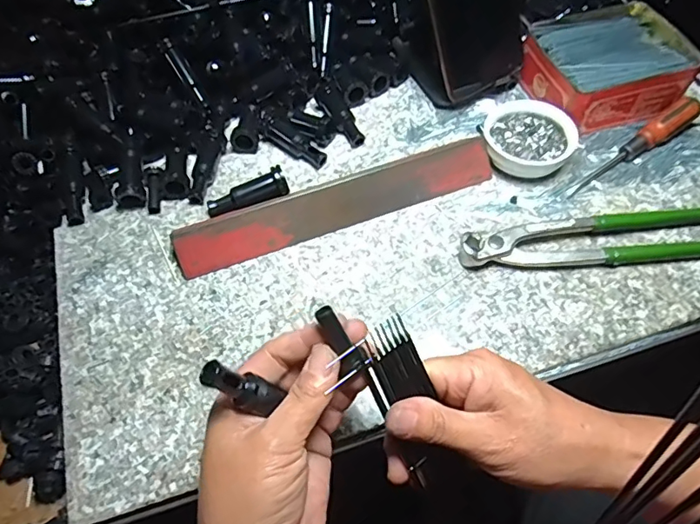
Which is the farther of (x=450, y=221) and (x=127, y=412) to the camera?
(x=450, y=221)

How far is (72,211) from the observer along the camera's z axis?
0.42 meters

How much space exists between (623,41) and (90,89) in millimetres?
483

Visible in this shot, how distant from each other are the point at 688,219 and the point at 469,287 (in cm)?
18.2

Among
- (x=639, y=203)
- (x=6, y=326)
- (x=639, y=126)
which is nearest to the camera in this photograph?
(x=6, y=326)

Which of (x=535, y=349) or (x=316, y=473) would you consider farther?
(x=535, y=349)

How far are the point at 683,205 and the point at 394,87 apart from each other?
0.27 meters

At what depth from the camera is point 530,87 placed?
49.2 cm

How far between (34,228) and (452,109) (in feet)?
1.24

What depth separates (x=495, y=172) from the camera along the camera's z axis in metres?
0.45

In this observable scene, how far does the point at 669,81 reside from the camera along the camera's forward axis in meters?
0.44

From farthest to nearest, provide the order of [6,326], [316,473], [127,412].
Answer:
[6,326] > [127,412] > [316,473]

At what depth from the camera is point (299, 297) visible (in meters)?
0.38

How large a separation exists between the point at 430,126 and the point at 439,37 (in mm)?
74

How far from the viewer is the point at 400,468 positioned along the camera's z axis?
0.28 meters

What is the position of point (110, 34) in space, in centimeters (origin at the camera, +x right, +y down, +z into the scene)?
(-22.1, -20.9, 48.1)

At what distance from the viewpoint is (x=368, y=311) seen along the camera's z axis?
37.6cm

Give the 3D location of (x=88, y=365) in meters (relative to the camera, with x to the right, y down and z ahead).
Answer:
(-0.181, 0.072, 0.354)

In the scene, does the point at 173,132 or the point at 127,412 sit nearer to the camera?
the point at 127,412

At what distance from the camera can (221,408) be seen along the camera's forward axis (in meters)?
0.26

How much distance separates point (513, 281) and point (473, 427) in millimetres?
151

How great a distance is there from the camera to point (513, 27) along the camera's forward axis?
468mm

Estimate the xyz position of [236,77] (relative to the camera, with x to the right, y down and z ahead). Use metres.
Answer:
(-0.100, -0.163, 0.465)
